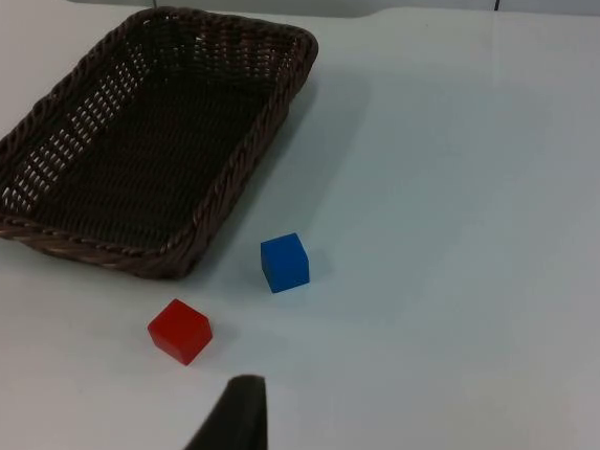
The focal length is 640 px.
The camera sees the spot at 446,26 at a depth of 0.711 m.
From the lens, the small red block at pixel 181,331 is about 0.428 m away.
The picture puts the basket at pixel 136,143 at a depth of 0.583 m.
